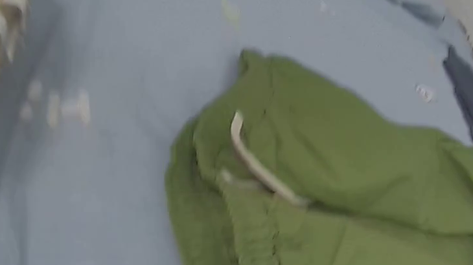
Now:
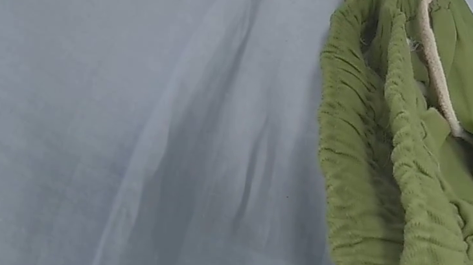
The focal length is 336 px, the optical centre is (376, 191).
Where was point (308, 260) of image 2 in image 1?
out of view
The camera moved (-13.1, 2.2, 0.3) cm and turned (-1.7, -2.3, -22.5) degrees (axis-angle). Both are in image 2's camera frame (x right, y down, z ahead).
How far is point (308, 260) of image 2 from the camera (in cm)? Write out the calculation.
Match in image 1: out of view, so can't triangulate
Estimated depth ≈ 14.3 cm
